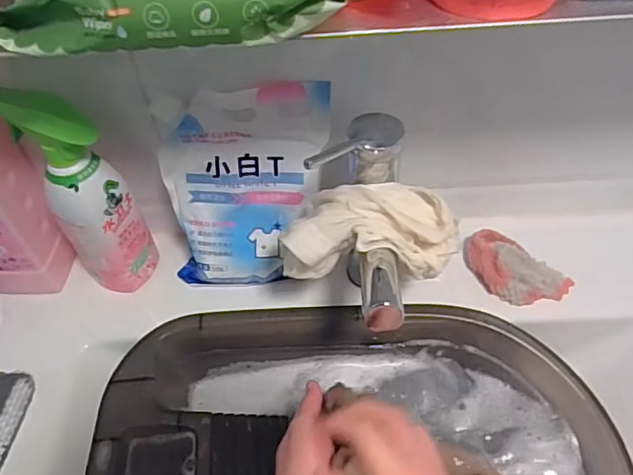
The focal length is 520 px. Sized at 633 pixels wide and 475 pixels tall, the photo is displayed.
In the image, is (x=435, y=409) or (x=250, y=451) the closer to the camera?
(x=250, y=451)

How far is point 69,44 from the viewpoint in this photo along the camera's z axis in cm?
30.6

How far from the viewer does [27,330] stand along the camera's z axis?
0.562m

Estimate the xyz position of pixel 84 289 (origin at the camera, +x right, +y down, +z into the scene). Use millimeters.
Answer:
(-260, 58, 587)

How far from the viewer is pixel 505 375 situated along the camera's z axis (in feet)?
1.809

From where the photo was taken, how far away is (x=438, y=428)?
52.5 centimetres

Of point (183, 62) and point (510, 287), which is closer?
point (183, 62)

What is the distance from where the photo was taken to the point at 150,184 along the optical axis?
0.585m

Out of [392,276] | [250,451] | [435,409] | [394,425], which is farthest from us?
[435,409]

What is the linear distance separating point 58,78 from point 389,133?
0.306 m

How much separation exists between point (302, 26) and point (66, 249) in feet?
1.373

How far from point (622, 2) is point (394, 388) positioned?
40.0cm

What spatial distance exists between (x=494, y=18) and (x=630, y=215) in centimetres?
54.1

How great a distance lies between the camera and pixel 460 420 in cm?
52.9

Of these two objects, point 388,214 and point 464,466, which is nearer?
point 388,214

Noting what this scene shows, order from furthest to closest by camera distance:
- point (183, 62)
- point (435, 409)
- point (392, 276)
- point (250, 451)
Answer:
point (435, 409), point (250, 451), point (183, 62), point (392, 276)

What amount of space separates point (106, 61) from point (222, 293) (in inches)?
9.99

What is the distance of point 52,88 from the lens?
0.488 meters

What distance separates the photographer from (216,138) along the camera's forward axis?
49.7 centimetres

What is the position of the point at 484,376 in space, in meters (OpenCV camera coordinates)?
(0.181, 0.149, 0.565)

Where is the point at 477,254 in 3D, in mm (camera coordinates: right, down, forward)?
(173, 18, 563)

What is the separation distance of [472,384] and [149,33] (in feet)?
1.506

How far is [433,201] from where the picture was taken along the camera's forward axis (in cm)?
43.1
